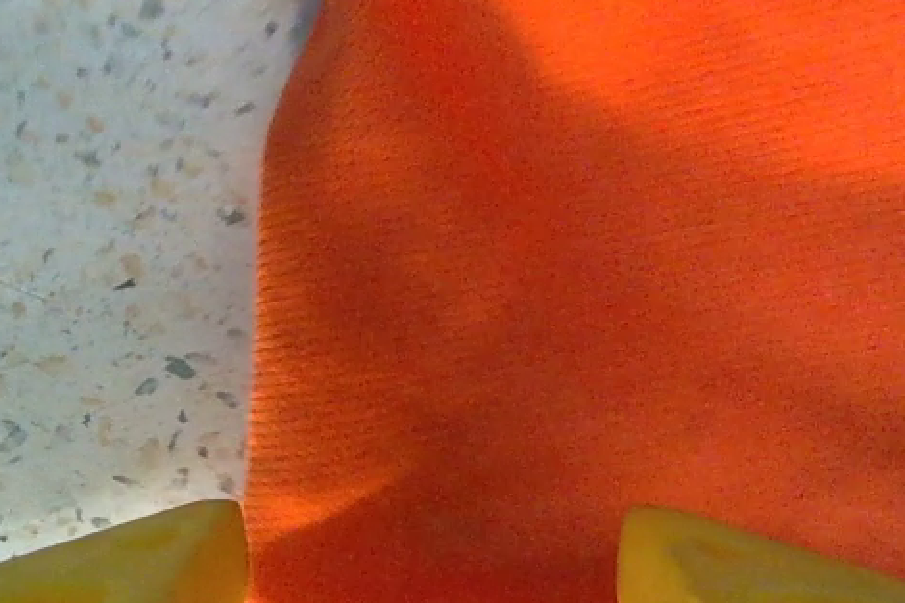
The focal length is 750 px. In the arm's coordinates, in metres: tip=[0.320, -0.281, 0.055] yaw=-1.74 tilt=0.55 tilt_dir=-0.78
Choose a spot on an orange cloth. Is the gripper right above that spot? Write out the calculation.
Orange cloth: pixel (648, 185)
Going straight down, the gripper lands at: (386, 493)
Offset right in the picture ≈ 0.042 m
Offset up in the picture ≈ 0.047 m
Picture right, in the arm's axes = (cos(yaw), sin(yaw)) = (cos(-1.74), sin(-1.74)) = (-0.168, -0.986)
Picture up, in the arm's axes = (-sin(yaw), cos(yaw)) = (0.986, -0.168)
Move = offset right * picture right + offset up * picture up = 0.042 * (-0.168, -0.986) + 0.047 * (0.986, -0.168) = (0.039, -0.049) m
New position = tip + move = (0.320, -0.281) + (0.039, -0.049) = (0.359, -0.330) m
Distance to move = sqrt(0.039^2 + (-0.049)^2) = 0.063 m
Lined up (within 0.02 m)? 0.063 >= 0.02, so no
